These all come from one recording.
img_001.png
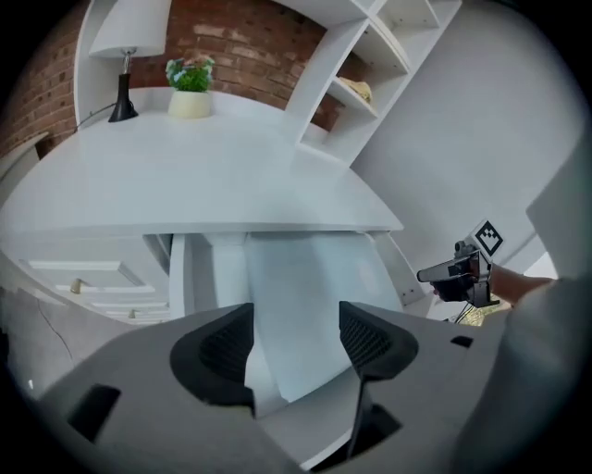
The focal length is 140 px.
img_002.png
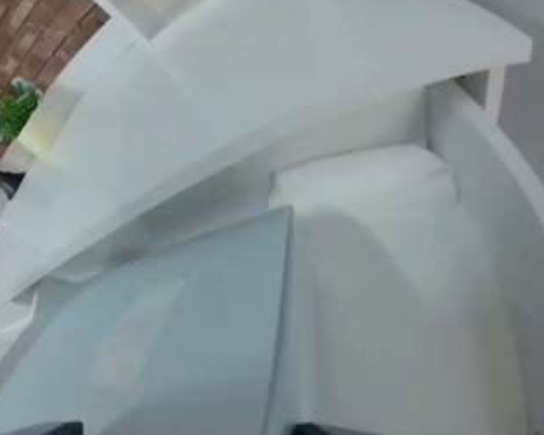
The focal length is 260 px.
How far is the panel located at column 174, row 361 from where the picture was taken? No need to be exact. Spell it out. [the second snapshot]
eight centimetres
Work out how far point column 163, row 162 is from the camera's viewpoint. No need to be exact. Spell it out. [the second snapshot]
twenty centimetres
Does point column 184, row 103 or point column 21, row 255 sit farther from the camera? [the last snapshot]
point column 21, row 255
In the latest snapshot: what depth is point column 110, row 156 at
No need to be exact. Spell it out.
twenty-seven centimetres
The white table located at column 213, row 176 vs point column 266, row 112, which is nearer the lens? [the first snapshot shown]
the white table located at column 213, row 176
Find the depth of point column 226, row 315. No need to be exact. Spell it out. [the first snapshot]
seven centimetres
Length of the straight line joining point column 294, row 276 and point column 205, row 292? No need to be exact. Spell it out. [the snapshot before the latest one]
fourteen centimetres
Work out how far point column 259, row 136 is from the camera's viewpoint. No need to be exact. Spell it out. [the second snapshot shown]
seventeen centimetres
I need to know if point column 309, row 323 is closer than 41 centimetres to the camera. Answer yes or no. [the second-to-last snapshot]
yes
